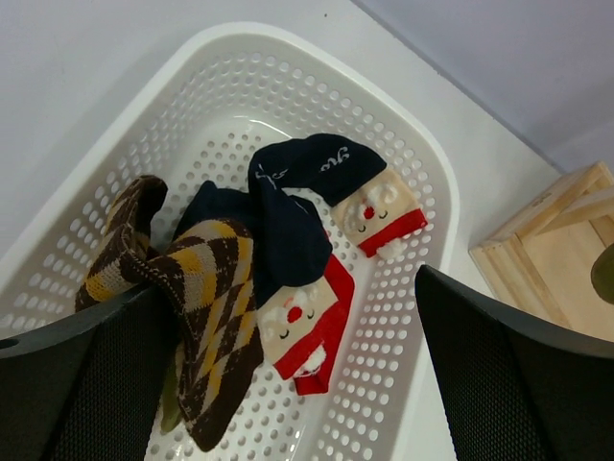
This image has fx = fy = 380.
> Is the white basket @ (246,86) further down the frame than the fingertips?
No.
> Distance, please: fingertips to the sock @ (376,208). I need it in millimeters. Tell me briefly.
The sock @ (376,208) is located 178 mm from the end effector's fingertips.
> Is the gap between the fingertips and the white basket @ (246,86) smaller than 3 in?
no
